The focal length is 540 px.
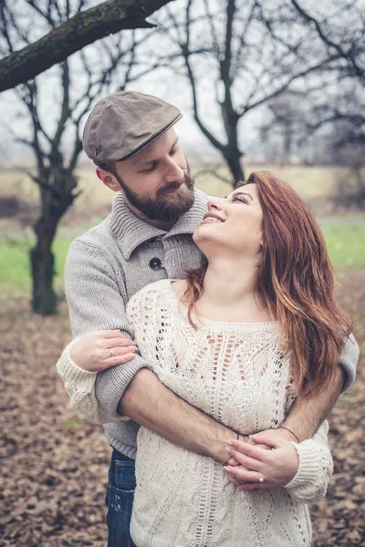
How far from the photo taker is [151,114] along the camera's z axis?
234 centimetres

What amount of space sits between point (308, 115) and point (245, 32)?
320 cm

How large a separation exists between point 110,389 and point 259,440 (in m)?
0.57

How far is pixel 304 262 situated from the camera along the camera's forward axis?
2.18 meters

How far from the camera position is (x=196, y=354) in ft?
6.61

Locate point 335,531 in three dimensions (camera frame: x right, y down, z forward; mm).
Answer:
(1150, 1939, 4062)

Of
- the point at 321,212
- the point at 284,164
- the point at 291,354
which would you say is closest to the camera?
the point at 291,354

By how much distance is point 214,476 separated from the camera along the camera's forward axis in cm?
196

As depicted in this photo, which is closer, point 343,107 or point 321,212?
point 343,107

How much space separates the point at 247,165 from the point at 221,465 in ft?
45.2

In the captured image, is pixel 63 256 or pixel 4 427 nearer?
pixel 4 427

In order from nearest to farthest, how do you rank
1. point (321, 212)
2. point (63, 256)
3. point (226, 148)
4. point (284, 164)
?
point (226, 148) < point (284, 164) < point (63, 256) < point (321, 212)

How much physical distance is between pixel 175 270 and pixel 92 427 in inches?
172

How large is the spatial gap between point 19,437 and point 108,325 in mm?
4420

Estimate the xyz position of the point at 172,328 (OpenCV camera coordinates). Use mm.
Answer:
(-41, 215, 2105)

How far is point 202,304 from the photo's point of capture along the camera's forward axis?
2162mm

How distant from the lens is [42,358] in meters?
8.49

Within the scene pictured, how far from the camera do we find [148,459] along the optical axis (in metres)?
2.11

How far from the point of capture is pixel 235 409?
76.5 inches

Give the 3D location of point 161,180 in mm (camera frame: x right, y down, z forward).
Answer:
(-91, -412, 2402)

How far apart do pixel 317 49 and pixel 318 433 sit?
7330mm

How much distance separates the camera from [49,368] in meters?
8.05

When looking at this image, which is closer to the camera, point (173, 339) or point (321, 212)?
point (173, 339)
